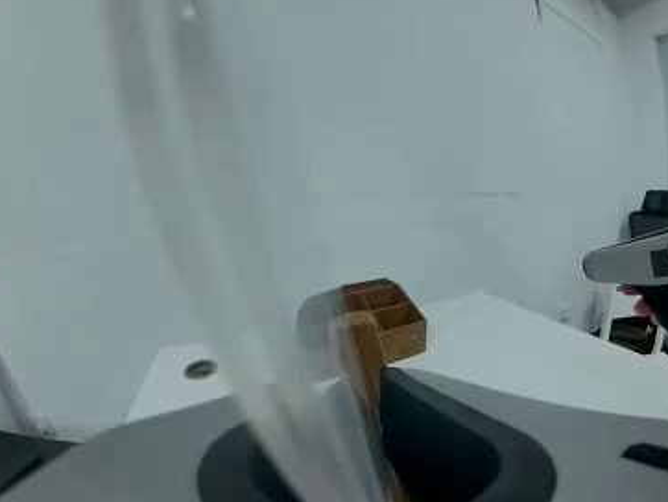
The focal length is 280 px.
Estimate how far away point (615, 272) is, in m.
0.183
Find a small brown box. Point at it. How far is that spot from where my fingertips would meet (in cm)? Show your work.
Where the fingertips would meet: pixel (387, 363), depth ≈ 11.0 cm
Small brown box: pixel (408, 333), depth ≈ 51.6 cm
Ahead = object depth - fingertip depth = 51.6 - 11.0 = 40.6 cm
Right of the fingertips ≈ 6.9 cm
Down from the fingertips ≈ 13.4 cm
Distance = √(ahead² + right² + down²) = √(40.6² + 6.9² + 13.4²) = 43.3 cm
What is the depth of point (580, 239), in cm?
144.2
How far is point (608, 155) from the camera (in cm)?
152.3
